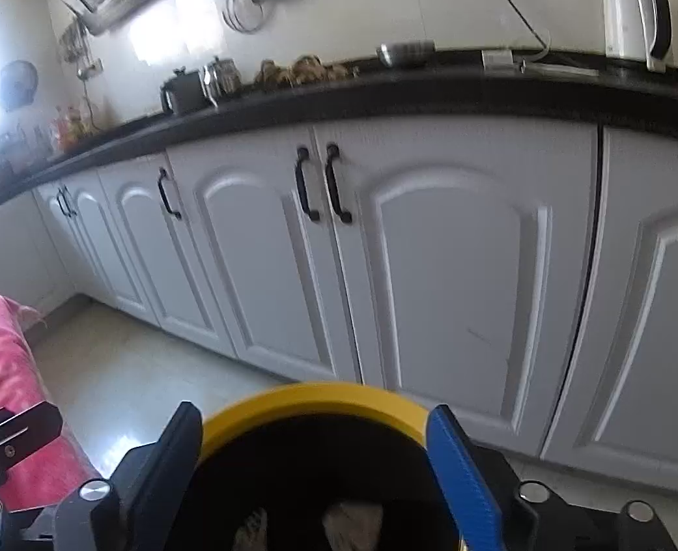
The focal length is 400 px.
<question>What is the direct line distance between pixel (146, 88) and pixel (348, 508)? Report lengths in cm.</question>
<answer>181.3 cm.</answer>
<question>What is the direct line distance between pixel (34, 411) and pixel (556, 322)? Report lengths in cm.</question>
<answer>58.2 cm.</answer>
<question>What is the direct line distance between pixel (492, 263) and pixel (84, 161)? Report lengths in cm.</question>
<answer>112.9 cm.</answer>
